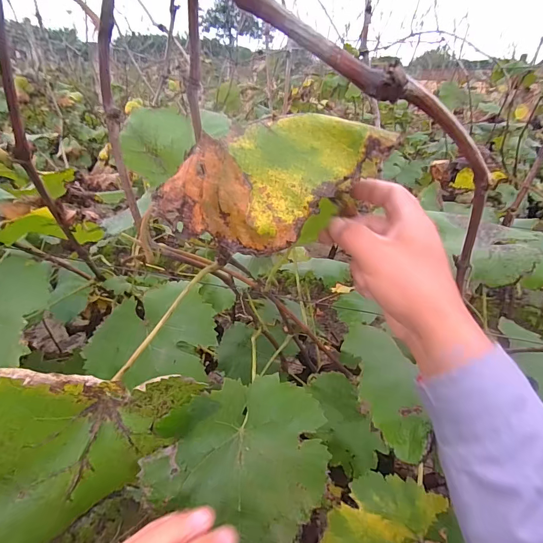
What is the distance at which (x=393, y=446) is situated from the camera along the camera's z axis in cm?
32.7

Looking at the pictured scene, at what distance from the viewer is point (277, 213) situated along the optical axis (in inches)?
11.42

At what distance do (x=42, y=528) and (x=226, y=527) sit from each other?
20.5cm

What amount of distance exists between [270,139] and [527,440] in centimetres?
28.2

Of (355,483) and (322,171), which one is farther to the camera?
(355,483)

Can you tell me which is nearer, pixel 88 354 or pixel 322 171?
pixel 322 171

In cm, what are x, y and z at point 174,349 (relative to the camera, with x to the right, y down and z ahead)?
(-14.7, 11.8, 55.5)

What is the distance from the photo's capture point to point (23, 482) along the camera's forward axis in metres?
0.312

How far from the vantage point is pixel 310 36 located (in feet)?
0.562

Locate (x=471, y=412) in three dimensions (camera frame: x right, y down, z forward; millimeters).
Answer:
(137, 96, 250)

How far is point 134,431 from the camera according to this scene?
0.347m

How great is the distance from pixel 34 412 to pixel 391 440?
11.82 inches

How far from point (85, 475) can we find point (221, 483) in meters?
0.133

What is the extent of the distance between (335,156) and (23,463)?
36.0 centimetres

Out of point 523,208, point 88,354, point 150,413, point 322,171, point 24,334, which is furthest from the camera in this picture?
point 523,208

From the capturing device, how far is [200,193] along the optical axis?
0.296 m

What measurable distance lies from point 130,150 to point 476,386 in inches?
18.20

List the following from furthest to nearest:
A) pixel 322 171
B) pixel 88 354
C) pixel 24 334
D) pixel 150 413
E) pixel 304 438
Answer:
1. pixel 88 354
2. pixel 24 334
3. pixel 304 438
4. pixel 150 413
5. pixel 322 171

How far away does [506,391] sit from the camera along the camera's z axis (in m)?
0.247

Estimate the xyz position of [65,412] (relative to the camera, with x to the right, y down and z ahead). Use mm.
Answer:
(-175, 120, 311)

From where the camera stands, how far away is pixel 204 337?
0.572 m

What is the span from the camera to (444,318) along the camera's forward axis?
25.8 centimetres

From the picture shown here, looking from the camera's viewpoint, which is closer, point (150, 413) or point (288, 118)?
point (288, 118)
